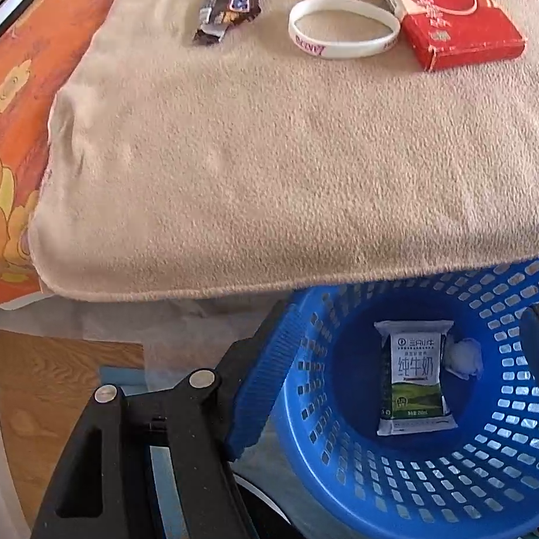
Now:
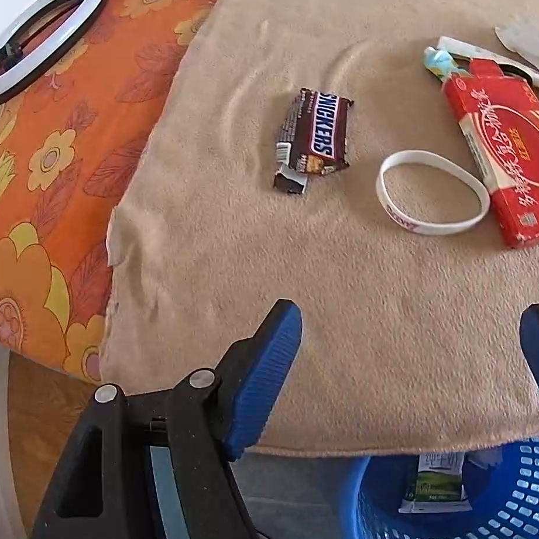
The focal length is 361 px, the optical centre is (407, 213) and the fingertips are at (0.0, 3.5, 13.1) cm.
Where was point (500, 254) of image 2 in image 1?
[416, 74]
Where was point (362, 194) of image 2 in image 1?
[274, 35]
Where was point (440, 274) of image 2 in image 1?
[350, 91]
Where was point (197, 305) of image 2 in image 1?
[116, 149]
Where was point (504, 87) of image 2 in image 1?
out of view
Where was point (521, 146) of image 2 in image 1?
out of view
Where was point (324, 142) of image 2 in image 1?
[241, 1]
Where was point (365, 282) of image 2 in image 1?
[272, 103]
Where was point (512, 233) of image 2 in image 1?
[424, 48]
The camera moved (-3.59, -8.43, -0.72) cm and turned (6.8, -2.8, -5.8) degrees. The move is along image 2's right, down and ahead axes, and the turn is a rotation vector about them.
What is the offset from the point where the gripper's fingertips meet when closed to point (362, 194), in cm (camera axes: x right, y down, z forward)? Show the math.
Same point in image 1: (274, 35)
Lens distortion: too large to triangulate
Depth by eye ~ 22.3 cm
Right of the camera = (x - centre x) * depth / focal length = (362 - 407) * 22.3 / 361 = -2.8 cm
Down from the camera = (y - centre y) * depth / focal length = (194 - 213) * 22.3 / 361 = -1.2 cm
Offset = (right, down, depth) - fingertips = (-2.8, -1.2, 22.3) - (0.0, 3.5, 13.1) = (-2.8, -4.7, 9.2) cm
Between the fingers? no
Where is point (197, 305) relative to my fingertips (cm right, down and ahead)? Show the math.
Same point in image 1: (116, 149)
Lens distortion: too large to triangulate
Depth by eye ~ 17.0 cm
Right of the camera ~ -11.6 cm
Down from the camera ~ 5.1 cm
Offset = (right, down, depth) - fingertips = (-11.6, 5.1, 17.0) - (0.0, 3.5, 13.1) = (-11.6, 1.6, 3.9) cm
Between the fingers? no
